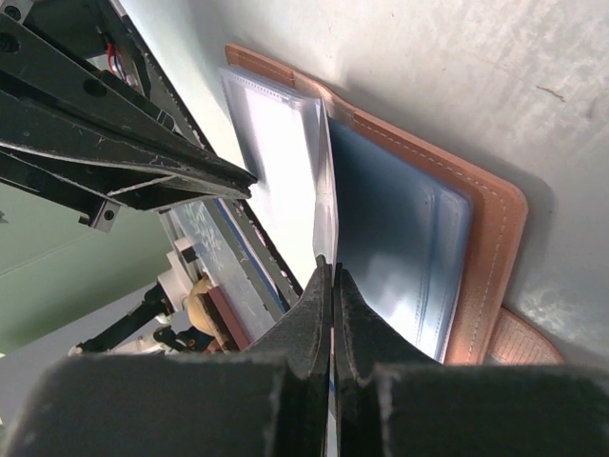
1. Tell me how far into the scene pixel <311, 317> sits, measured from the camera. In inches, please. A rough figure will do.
about 4 in
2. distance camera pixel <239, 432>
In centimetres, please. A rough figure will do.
about 3 cm
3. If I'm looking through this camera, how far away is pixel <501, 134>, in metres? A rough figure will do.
about 0.09 m
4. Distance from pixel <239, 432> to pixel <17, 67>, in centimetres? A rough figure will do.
about 20 cm
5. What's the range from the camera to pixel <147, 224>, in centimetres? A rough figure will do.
about 191 cm
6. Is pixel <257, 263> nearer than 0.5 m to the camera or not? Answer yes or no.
yes
